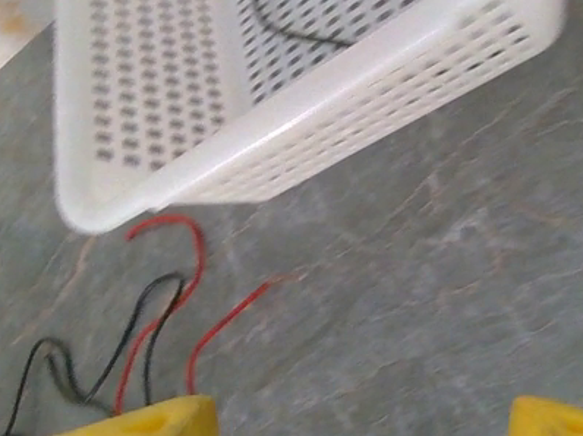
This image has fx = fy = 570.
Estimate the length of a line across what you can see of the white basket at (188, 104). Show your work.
Actual size ≈ 25.1 cm
Edges: (57, 47), (547, 47)
Size in pixels = 547 − 57 = 490 px
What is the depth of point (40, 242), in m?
0.474
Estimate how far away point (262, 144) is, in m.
0.208
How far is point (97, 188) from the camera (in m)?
0.269
